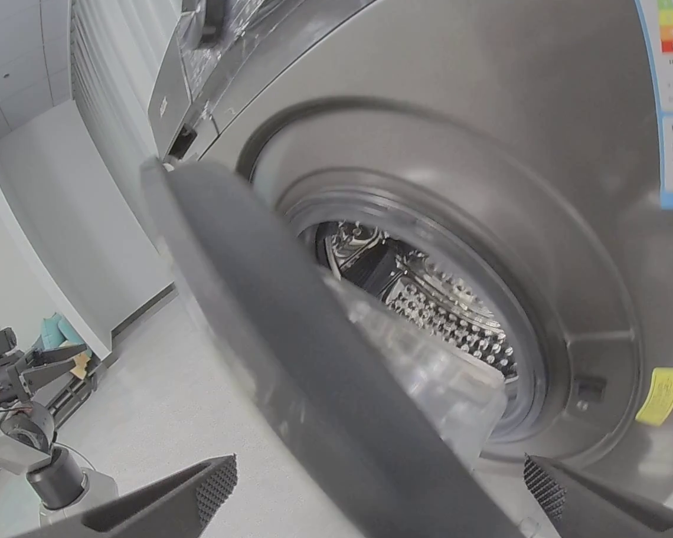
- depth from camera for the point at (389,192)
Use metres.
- 0.197 metres
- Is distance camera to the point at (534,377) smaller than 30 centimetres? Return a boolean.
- true
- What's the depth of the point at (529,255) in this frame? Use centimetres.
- 14.7 centimetres
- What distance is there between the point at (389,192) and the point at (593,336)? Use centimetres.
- 15.4 centimetres
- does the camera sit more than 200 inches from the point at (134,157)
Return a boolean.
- false
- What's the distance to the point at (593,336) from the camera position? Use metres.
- 0.139 metres
